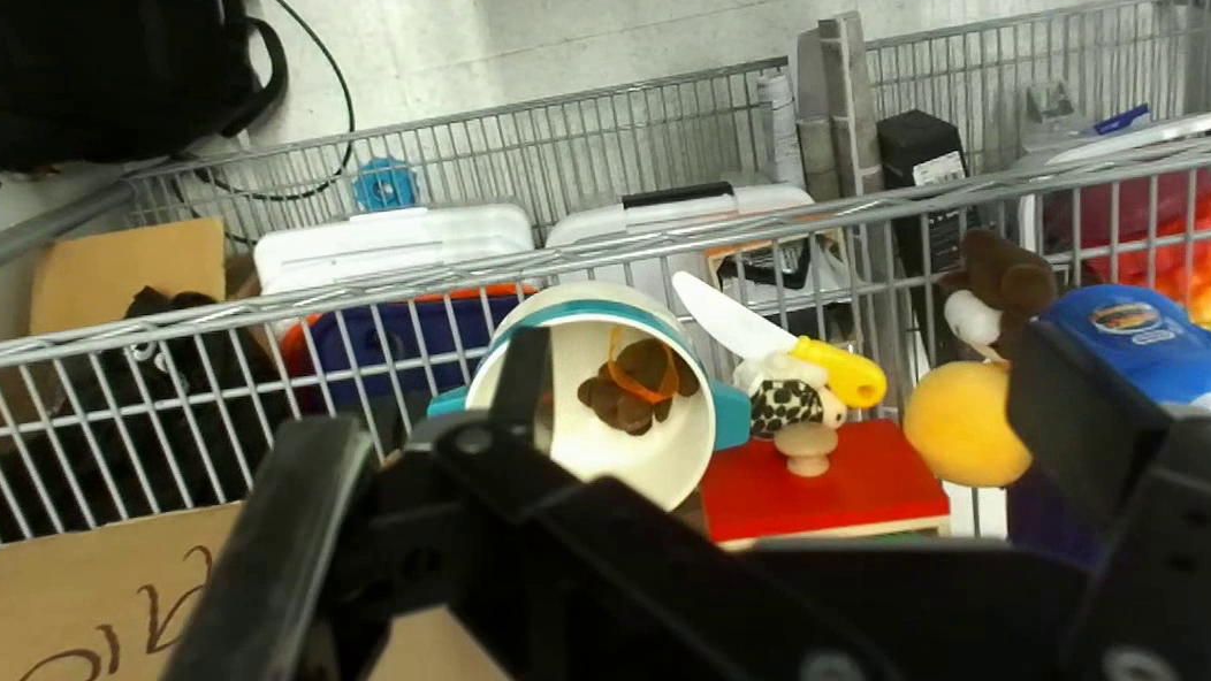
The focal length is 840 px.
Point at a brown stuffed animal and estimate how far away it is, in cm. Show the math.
Pixel: (1000, 291)
Edge pixels: (961, 339), (1022, 248)
Apparent span = sqrt((1022 - 961)**2 + (339 - 248)**2) = 110 px
Physical span ~ 5.5 cm
Depth = focal length * physical span / apparent span = 840 * 5.5 / 110 = 42.0 cm
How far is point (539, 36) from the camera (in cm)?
110.0
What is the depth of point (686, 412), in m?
0.445
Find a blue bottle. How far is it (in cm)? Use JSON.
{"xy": [1185, 366], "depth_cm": 38.0}
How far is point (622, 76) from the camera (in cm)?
111.8
